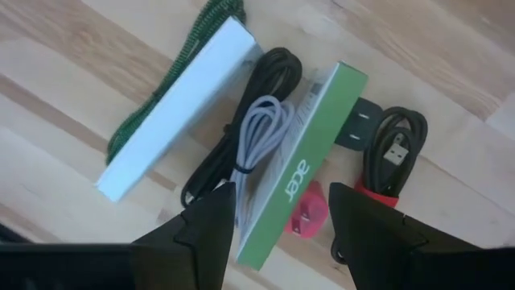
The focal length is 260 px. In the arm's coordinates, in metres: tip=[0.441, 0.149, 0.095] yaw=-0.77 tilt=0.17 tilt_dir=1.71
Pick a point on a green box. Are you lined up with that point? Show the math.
Green box: pixel (304, 165)
Going straight down, the gripper lands at: (286, 173)
Offset right in the image ≈ 0.009 m
Offset up in the image ≈ 0.005 m
Image right, in the arm's axes = (cos(yaw), sin(yaw)) = (cos(-0.77), sin(-0.77)) = (0.718, -0.696)
Image up, in the arm's axes = (-sin(yaw), cos(yaw)) = (0.696, 0.718)
Move = offset right × image right + offset up × image up = 0.009 × (0.718, -0.696) + 0.005 × (0.696, 0.718) = (0.010, -0.003) m
Target = tip + move = (0.441, 0.149) + (0.010, -0.003) = (0.451, 0.146) m
Length of the move = √(0.010² + (-0.003)²) = 0.010 m
Lined up (within 0.02 m)? 0.010 < 0.02, so yes
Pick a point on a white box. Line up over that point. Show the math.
White box: pixel (179, 111)
Going straight down, the gripper lands at: (286, 173)
Offset right in the image ≈ -0.053 m
Offset up in the image ≈ 0.031 m
Image right, in the arm's axes = (cos(yaw), sin(yaw)) = (cos(-0.77), sin(-0.77)) = (0.718, -0.696)
Image up, in the arm's axes = (-sin(yaw), cos(yaw)) = (0.696, 0.718)
Move = offset right × image right + offset up × image up = -0.053 × (0.718, -0.696) + 0.031 × (0.696, 0.718) = (-0.016, 0.059) m
Target = tip + move = (0.441, 0.149) + (-0.016, 0.059) = (0.425, 0.208) m
Length of the move = √((-0.016)² + 0.059²) = 0.061 m
Lined up to begin with (within 0.02 m)? 0.061 ≥ 0.02, so no
